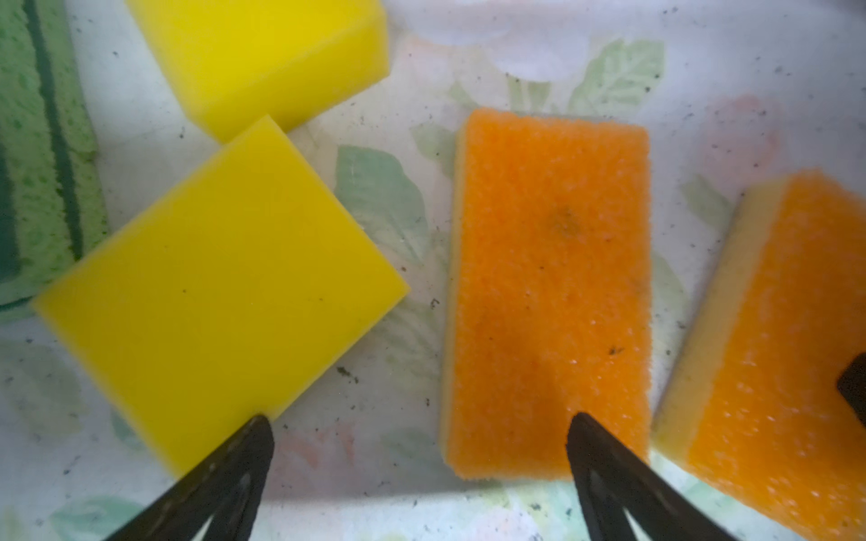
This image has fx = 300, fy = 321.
If I'm facing the camera, should I look to my right or left of the yellow sponge at x=212, y=309 to find the green sponge at x=67, y=209?
(A) right
(B) left
A
If the green sponge at x=67, y=209 were exchanged with the yellow sponge at x=212, y=309, would the green sponge at x=67, y=209 have to travel rightward in the camera's view?
(A) yes
(B) no
A
